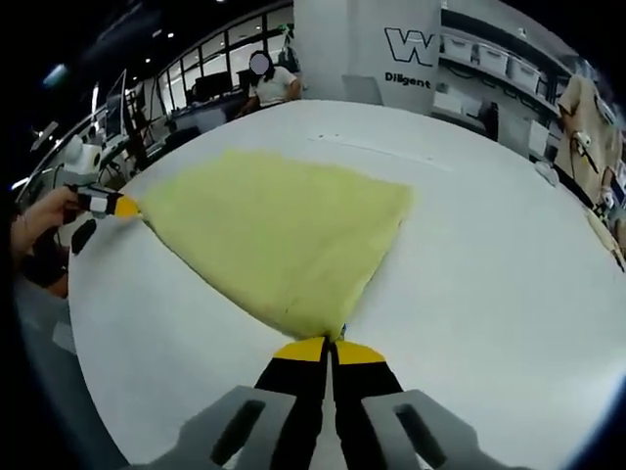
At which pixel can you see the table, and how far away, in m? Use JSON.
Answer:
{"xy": [488, 256], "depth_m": 0.174}

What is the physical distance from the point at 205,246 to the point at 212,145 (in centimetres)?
41.2

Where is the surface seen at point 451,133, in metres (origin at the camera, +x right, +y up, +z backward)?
(0.419, 0.369, -0.514)

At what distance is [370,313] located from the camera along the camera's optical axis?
143 mm

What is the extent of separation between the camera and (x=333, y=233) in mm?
177

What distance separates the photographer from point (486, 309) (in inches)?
5.27

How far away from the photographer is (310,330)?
123 mm

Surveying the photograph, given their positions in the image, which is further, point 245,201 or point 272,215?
point 245,201

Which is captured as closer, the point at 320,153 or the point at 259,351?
the point at 259,351

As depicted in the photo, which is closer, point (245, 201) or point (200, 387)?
point (200, 387)

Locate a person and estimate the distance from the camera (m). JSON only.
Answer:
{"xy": [269, 82], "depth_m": 1.441}

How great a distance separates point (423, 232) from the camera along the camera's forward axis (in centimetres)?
19.9

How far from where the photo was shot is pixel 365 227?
183 mm

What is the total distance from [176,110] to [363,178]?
19.681ft

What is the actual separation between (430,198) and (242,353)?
0.27 metres

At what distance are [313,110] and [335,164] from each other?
512 mm

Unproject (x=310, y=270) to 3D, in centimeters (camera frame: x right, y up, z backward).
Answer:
(-1.0, -1.9, -15.1)

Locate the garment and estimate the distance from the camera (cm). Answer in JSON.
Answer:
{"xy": [279, 230], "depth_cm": 18.5}

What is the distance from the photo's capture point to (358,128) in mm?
455

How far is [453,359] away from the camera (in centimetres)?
11.1
